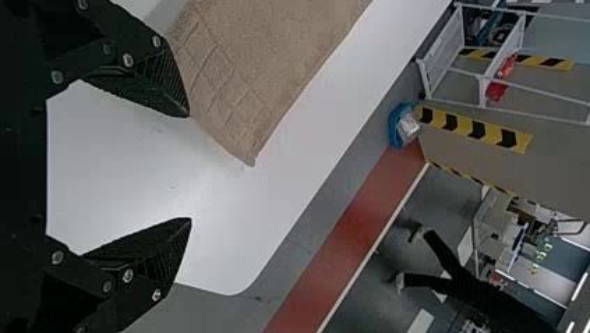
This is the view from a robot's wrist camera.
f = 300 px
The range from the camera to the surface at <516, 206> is 24.3 ft.
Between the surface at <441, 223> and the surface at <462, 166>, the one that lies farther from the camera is the surface at <441, 223>.
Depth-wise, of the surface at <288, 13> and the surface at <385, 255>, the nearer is the surface at <288, 13>.
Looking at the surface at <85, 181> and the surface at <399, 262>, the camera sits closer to the surface at <85, 181>.
